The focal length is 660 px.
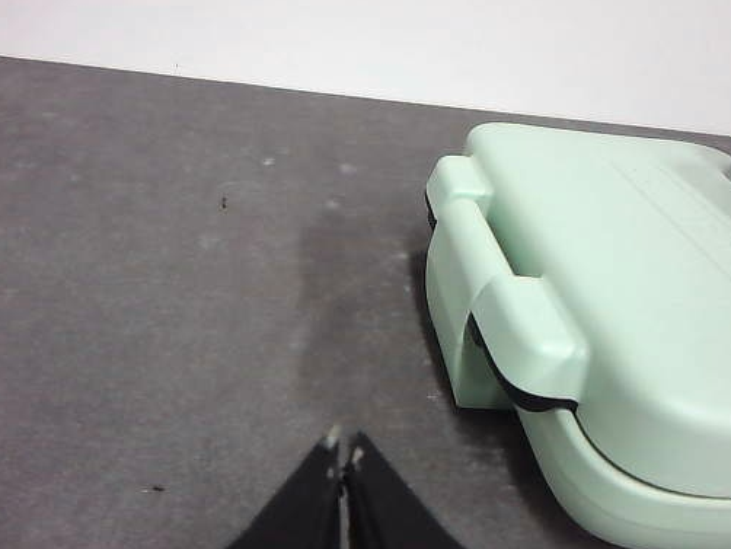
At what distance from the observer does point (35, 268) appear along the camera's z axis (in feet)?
1.162

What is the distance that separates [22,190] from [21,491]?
251mm

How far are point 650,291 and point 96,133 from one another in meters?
0.434

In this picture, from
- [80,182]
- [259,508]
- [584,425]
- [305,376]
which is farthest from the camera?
[80,182]

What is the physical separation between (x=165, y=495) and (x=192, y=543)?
0.078 feet

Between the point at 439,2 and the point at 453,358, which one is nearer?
the point at 453,358

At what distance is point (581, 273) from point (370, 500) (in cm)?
18.5

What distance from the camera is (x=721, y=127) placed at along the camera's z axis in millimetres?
766

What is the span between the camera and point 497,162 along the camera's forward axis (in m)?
0.347

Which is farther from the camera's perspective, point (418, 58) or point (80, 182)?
point (418, 58)

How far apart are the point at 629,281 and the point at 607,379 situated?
54 millimetres

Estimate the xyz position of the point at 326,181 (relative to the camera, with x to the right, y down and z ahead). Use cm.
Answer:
(-3.0, -7.1, 50.8)

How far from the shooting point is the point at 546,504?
0.268m

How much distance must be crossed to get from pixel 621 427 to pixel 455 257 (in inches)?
4.70

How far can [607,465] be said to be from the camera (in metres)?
0.213

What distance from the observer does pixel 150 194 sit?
17.61 inches

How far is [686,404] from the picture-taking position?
0.197 metres

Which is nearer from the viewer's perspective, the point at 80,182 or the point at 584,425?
the point at 584,425

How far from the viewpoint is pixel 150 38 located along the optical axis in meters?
0.653

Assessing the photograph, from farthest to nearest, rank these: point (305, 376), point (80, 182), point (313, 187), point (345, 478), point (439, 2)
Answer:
point (439, 2)
point (313, 187)
point (80, 182)
point (305, 376)
point (345, 478)

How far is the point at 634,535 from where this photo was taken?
0.723 feet

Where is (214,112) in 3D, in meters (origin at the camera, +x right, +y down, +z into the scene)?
(-0.136, -0.146, 0.601)

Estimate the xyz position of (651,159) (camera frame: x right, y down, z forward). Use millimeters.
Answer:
(159, -64, 379)
